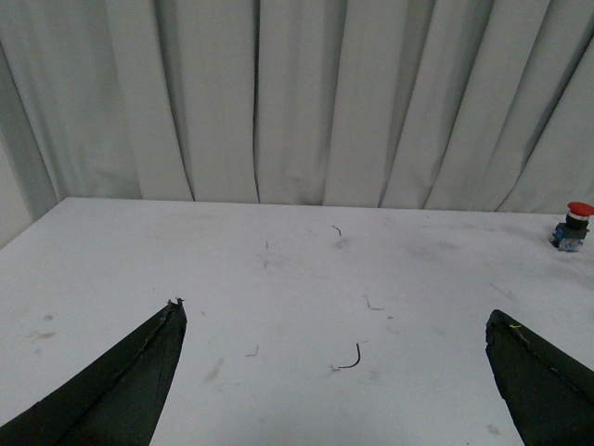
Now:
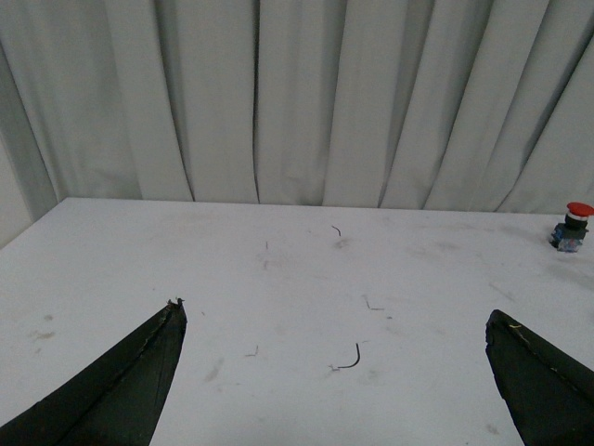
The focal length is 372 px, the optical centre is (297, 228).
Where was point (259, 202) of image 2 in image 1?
[259, 201]
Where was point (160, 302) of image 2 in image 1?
[160, 302]
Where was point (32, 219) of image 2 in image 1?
[32, 219]
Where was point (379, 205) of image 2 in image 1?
[379, 205]
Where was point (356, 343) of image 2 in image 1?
[357, 343]
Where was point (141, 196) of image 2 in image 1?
[141, 196]
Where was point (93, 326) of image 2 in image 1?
[93, 326]
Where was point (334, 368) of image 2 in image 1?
[335, 368]
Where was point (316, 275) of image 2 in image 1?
[317, 275]
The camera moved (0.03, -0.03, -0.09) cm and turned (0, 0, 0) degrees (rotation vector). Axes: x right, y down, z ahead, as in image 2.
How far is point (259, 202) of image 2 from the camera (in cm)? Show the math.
In image 1: (259, 201)
Lens distortion: small
Corrected for the turn = (259, 201) rotated by (0, 0, 0) degrees = (259, 201)
Shift in y = 201 - 202 = -1 px, too small to triangulate
Depth ~ 70.6 cm
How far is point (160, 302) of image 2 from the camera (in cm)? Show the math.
In image 1: (160, 302)
Lens distortion: small
Corrected for the turn = (160, 302) rotated by (0, 0, 0) degrees = (160, 302)
Shift in x = 160 - 160 = 0 px, too small to triangulate
Depth ~ 47.7 cm
